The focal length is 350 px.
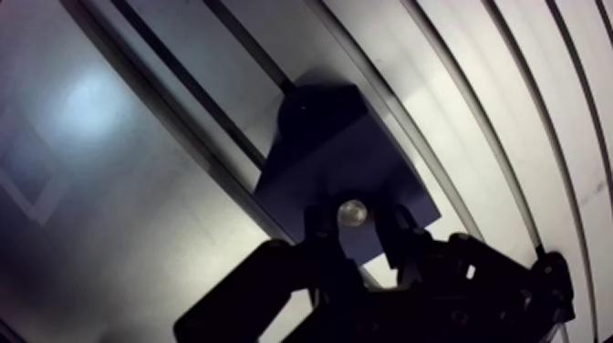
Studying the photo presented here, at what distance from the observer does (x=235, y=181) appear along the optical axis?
0.260 metres

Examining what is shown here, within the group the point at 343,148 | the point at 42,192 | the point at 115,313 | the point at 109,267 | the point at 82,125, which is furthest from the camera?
the point at 115,313

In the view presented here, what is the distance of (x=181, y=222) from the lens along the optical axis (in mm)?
267

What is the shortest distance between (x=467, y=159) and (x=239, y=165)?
17.0 cm

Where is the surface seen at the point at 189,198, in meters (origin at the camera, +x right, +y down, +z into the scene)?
(-0.079, 0.018, 0.257)

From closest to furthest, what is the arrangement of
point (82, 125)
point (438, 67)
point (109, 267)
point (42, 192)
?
point (438, 67) → point (82, 125) → point (42, 192) → point (109, 267)

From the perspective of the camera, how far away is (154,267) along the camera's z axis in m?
0.293

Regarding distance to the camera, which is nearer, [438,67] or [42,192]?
[438,67]

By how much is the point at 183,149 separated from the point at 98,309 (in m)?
0.243

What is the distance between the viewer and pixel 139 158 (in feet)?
0.803

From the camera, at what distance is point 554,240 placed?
0.860 feet

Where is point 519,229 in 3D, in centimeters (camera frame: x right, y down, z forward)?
(20.0, 4.8, 26.1)

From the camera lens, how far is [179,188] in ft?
0.831

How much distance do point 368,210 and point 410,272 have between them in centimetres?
6.3

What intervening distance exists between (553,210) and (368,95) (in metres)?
0.203

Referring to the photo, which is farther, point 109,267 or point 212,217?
point 109,267

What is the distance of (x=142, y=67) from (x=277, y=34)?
10.1 centimetres

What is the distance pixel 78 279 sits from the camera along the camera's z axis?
313 mm

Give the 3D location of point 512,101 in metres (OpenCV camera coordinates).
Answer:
(0.160, -0.054, 0.216)

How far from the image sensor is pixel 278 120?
22.7 cm

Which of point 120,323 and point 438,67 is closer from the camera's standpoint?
point 438,67

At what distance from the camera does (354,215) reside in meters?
0.183

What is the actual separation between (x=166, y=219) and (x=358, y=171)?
6.57 inches
